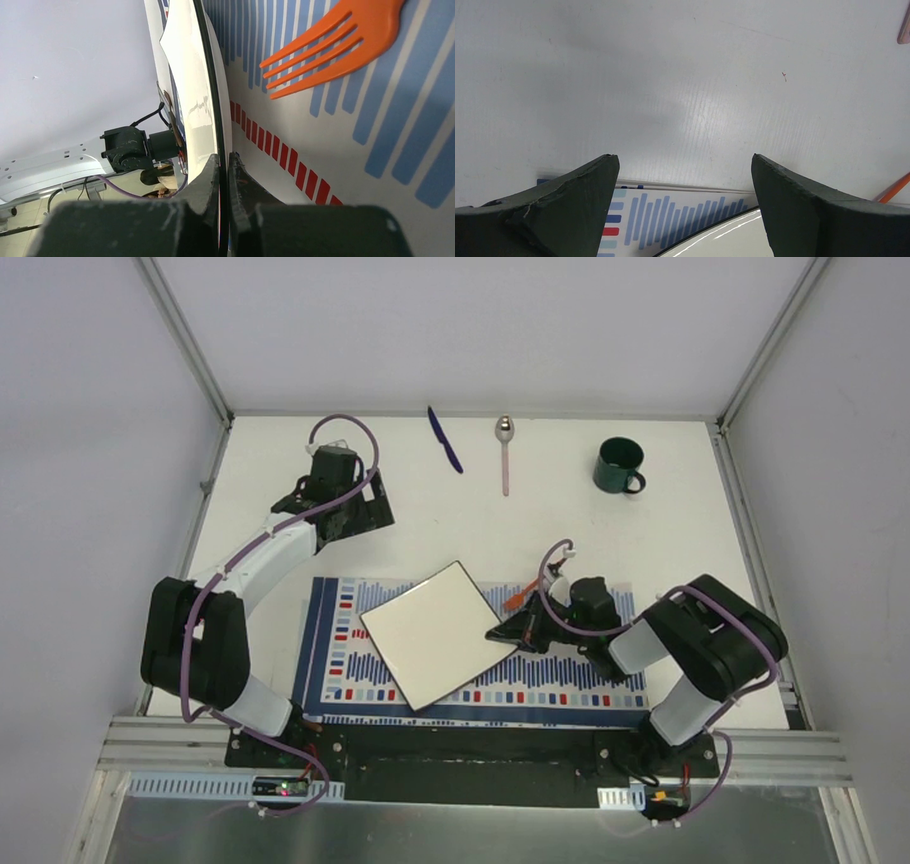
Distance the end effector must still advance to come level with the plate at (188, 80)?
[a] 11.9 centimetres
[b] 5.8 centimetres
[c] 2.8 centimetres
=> a
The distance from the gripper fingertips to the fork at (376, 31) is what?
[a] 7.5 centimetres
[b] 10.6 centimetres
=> b
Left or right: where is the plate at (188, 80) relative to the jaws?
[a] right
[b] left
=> b
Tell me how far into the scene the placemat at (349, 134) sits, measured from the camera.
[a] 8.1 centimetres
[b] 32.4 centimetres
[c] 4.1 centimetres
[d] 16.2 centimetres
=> a
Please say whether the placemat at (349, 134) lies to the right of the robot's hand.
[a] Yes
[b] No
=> a
